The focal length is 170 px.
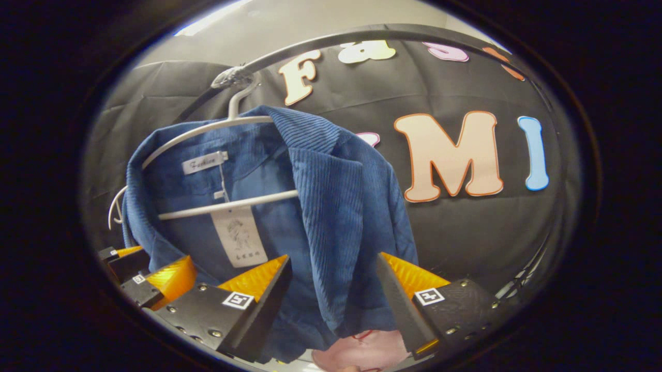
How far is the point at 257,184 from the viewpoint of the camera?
16.7 cm

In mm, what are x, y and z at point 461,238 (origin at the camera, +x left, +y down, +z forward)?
(-431, 185, 400)

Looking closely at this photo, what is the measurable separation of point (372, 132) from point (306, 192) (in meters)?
0.470

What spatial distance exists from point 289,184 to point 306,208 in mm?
52

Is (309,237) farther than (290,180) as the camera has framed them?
No

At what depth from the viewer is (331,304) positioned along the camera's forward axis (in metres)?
0.151

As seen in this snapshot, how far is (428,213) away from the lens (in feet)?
1.502

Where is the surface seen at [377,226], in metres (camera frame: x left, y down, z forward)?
(-0.061, 0.054, 0.208)

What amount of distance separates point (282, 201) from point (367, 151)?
4.93 inches

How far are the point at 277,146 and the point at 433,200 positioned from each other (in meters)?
0.477

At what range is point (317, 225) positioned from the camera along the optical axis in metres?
0.144

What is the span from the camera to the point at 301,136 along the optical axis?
14.7 centimetres

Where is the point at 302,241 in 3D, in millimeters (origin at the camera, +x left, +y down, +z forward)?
(34, 68, 182)

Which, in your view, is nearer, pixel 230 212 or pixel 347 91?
pixel 230 212

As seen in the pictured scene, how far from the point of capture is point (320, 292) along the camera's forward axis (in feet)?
0.478

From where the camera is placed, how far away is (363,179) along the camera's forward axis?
0.197m

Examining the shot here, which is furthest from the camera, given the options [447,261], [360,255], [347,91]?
[347,91]

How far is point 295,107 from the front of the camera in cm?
66.2

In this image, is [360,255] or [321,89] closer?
[360,255]

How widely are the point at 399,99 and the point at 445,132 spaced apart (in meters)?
0.193

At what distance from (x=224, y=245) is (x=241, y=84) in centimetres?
22.3

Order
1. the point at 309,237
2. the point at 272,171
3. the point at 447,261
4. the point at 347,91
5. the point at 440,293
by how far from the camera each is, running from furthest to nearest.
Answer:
1. the point at 347,91
2. the point at 447,261
3. the point at 272,171
4. the point at 309,237
5. the point at 440,293

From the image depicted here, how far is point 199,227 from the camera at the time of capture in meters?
0.144
